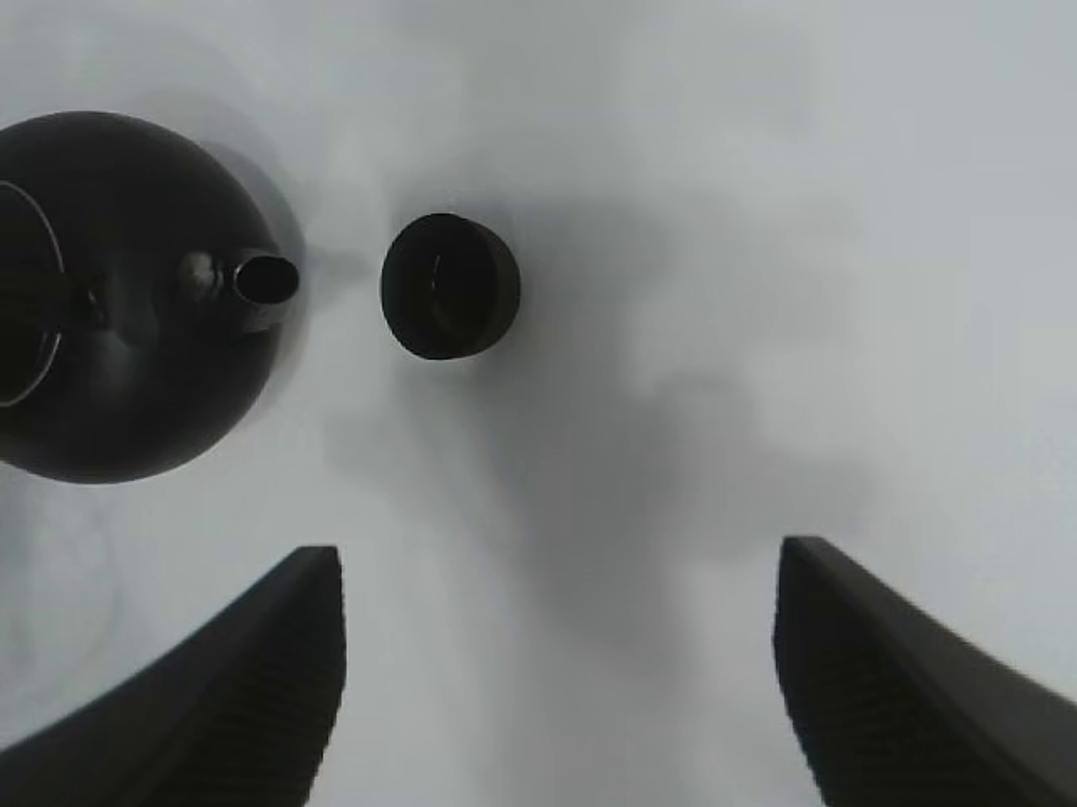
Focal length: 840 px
Prompt: Width of the round bowl greater than 2 cm? Answer yes or no.
Response: yes

